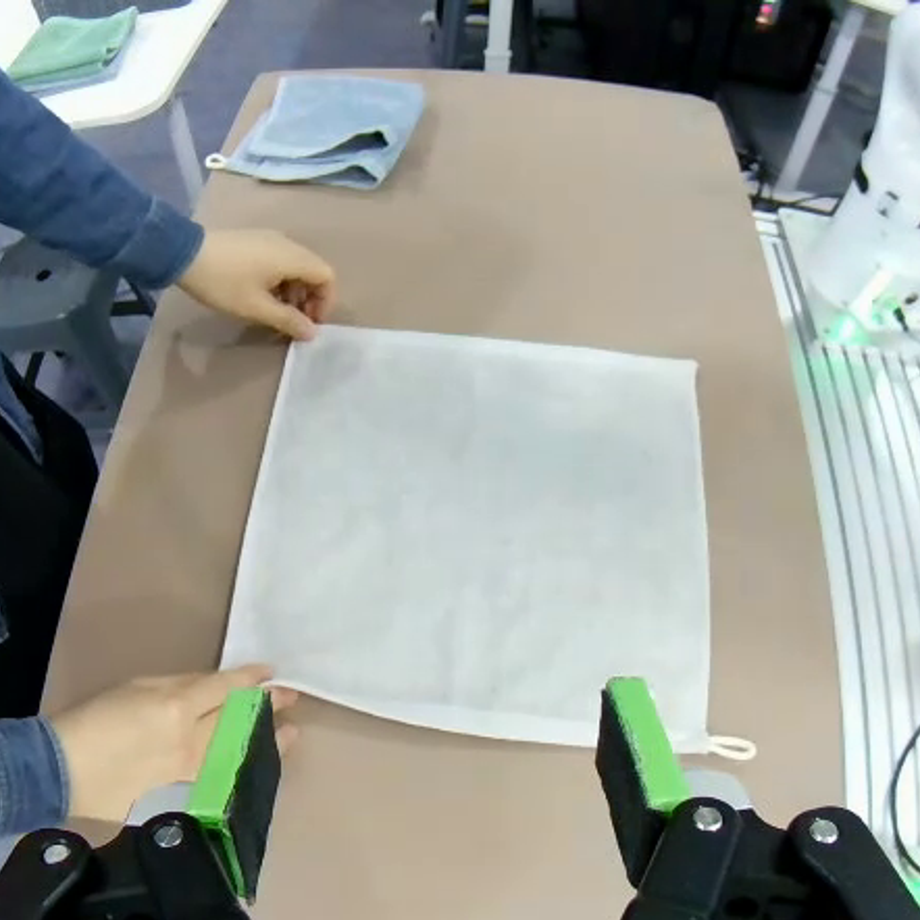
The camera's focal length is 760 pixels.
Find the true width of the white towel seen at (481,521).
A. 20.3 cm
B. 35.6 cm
B

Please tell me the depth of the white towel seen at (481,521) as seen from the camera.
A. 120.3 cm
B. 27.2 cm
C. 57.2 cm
C

